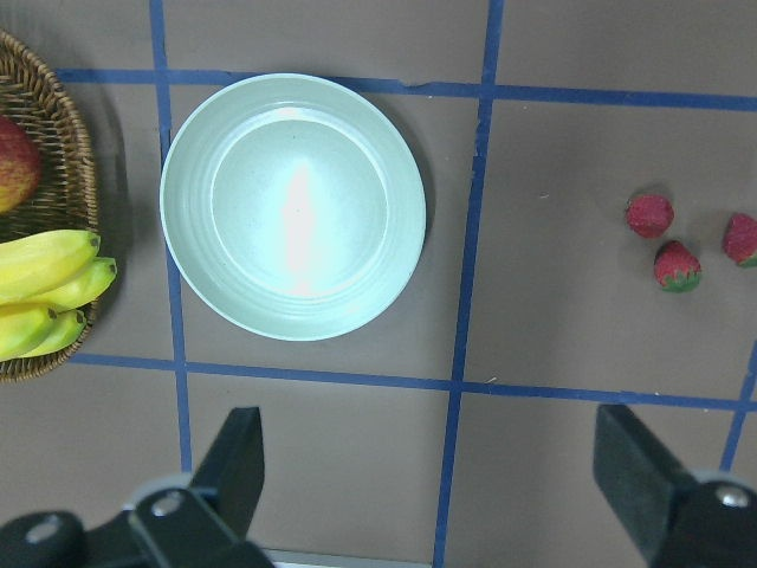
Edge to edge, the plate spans 19.7 cm.
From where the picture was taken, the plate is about 42.7 cm away.
